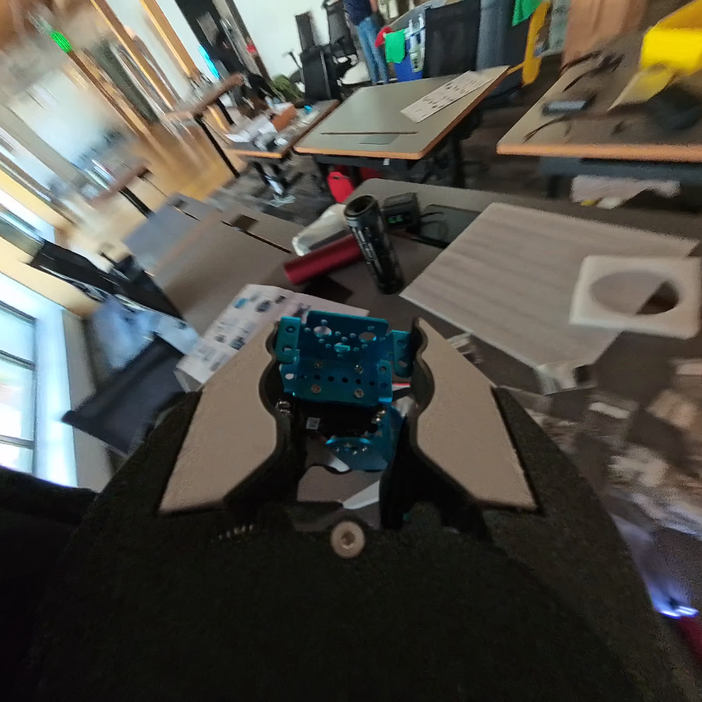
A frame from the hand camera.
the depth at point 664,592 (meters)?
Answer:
about 0.262 m
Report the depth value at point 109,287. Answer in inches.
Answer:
about 101.3 in
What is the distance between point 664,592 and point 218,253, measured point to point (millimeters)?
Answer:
about 2011 mm
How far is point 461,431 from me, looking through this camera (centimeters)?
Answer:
about 7.6 cm
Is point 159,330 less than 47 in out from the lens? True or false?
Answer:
false
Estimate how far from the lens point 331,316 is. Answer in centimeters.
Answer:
about 13.2 cm
